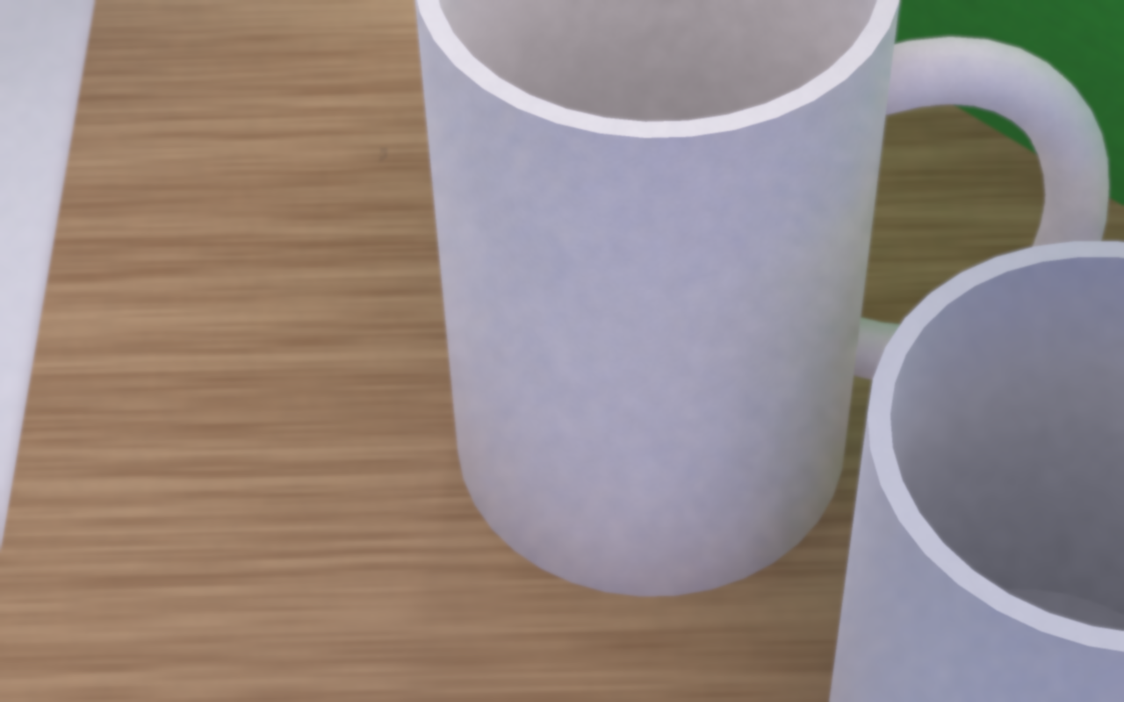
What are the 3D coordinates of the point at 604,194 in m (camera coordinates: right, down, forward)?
(0.006, -0.022, 0.320)

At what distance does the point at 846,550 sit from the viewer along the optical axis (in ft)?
1.321

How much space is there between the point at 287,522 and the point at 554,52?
9.6cm

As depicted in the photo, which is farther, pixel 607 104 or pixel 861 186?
pixel 607 104

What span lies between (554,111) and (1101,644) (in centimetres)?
10.0

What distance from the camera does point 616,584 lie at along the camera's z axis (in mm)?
396

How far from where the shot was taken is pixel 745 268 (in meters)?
0.334

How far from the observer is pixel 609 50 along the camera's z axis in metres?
0.388

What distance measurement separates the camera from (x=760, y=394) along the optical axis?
1.180ft

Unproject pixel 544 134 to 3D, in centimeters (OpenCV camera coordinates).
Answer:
(-0.2, -3.0, 31.5)

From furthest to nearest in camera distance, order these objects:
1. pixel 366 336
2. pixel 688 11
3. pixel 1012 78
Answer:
pixel 366 336, pixel 688 11, pixel 1012 78

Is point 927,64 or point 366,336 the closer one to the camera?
point 927,64

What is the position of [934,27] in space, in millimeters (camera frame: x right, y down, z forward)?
(74, -64, 461)

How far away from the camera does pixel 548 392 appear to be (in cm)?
36.1

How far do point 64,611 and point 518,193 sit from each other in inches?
4.94

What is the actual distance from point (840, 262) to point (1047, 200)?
3.7 cm

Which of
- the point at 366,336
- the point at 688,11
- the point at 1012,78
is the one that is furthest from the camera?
the point at 366,336

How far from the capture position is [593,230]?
1.071ft

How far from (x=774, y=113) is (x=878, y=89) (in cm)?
2.5

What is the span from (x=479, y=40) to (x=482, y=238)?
0.131 ft

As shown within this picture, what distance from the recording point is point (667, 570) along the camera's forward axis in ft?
1.284

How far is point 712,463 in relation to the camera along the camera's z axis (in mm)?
369
